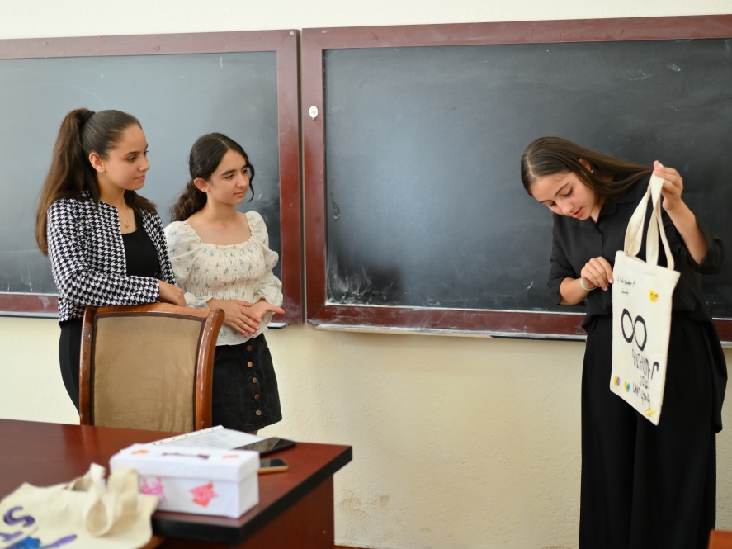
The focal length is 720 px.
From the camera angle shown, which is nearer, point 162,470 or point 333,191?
point 162,470

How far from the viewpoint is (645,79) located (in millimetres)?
2304

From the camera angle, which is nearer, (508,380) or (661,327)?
(661,327)

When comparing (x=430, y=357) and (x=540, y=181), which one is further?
(x=430, y=357)

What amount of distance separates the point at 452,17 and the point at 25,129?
1755mm

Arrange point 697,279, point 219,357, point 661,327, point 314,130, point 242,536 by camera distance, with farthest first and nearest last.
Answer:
point 314,130 → point 219,357 → point 697,279 → point 661,327 → point 242,536

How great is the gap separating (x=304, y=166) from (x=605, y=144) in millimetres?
1058

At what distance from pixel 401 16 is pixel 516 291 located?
105 centimetres

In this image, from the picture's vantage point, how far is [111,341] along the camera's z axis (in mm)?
1852

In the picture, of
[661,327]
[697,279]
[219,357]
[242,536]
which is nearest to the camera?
[242,536]

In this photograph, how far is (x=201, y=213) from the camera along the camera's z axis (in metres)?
2.33

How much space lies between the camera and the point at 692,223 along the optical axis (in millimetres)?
1660

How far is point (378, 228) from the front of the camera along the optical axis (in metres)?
2.61

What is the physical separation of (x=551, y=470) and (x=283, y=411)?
3.38 feet

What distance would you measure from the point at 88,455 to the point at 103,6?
2.02m

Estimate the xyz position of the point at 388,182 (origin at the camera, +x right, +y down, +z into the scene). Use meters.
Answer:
(0.08, -0.33, 2.58)

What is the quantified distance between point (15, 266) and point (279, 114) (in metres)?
1.29

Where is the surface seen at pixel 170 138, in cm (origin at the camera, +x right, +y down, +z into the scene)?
(-75, -53, 278)

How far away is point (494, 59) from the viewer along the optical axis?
7.99ft

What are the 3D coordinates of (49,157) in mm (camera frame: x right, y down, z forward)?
(-1275, -472, 2905)

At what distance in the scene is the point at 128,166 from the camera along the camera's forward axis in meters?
2.06

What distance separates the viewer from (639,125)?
7.62 ft

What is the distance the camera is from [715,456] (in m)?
1.80
